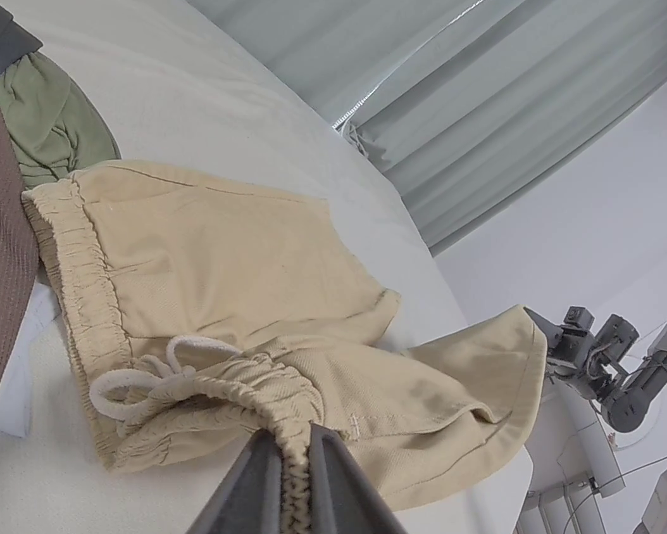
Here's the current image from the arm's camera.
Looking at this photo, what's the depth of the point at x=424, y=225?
Approx. 2.07 meters
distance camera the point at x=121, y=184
Approx. 0.20 meters
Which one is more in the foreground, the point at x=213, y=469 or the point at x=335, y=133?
The point at x=213, y=469
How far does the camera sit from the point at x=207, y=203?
Approx. 0.30 meters
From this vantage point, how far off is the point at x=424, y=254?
Approx. 1.30 meters
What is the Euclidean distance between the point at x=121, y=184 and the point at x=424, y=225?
Approx. 2.02 meters
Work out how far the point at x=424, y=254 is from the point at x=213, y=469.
Approx. 1.22 meters
